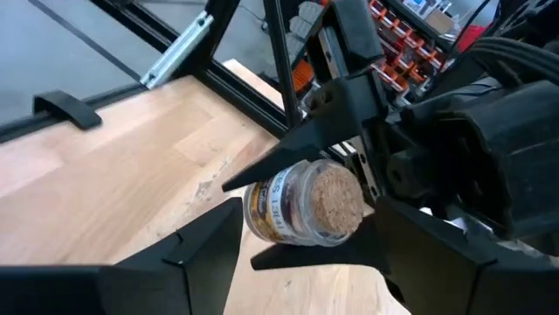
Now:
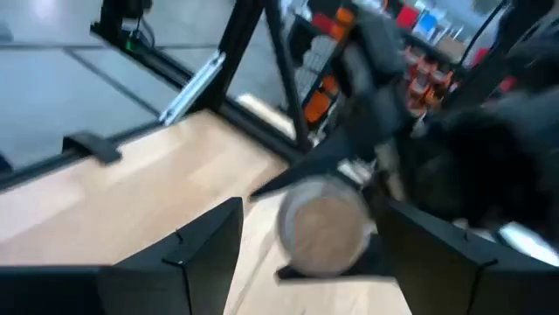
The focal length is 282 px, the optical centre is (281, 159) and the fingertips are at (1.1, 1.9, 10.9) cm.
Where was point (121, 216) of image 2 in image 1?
[104, 186]
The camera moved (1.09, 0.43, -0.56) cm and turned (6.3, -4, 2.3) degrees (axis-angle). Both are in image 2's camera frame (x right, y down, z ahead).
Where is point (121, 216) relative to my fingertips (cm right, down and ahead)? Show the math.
Same point in image 1: (104, 186)
Lens distortion: small
Corrected for the turn = (104, 186) rotated by (-6.3, 4, -2.3) degrees = (129, 223)
Parallax in x = 129 - 121 = 8 px, too small to triangulate
Estimated depth ≈ 28.5 cm
Right of the camera ≈ -16.3 cm
Down from the camera ≈ 5.9 cm
Offset = (right, down, depth) - fingertips = (-16.3, 5.9, 28.5) - (1.1, 1.9, 10.9) = (-17.4, 4.0, 17.6) cm
Between the fingers? no
